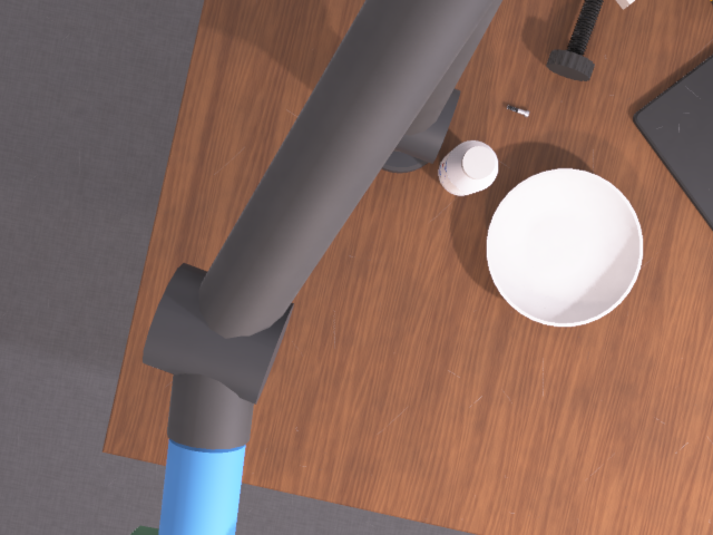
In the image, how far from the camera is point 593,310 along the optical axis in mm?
962

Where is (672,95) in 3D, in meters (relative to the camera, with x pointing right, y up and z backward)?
(0.336, 0.183, -0.970)

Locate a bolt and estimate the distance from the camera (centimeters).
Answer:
(577, 46), 94.8 centimeters

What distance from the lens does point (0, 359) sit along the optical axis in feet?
6.068

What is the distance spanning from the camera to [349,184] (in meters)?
0.509

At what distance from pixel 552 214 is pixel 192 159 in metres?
0.388

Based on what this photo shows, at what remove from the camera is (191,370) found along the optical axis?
59.0 centimetres

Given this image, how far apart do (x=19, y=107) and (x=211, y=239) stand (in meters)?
1.023

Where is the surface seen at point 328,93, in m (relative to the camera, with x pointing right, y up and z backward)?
(-0.015, 0.092, -0.486)

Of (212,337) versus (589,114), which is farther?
(589,114)

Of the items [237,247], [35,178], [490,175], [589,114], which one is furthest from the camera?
[35,178]

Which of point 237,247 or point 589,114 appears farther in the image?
point 589,114

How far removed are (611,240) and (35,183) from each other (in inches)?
49.38

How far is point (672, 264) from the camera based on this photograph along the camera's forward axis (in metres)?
0.989

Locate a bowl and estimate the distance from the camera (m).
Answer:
(565,247), 0.984 m

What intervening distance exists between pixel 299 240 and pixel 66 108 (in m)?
1.437

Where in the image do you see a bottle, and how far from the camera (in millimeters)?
(468, 168), 843 millimeters

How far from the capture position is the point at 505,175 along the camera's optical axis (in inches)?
38.79

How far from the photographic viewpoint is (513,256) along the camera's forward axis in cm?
98.1

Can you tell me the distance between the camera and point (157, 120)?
72.14 inches
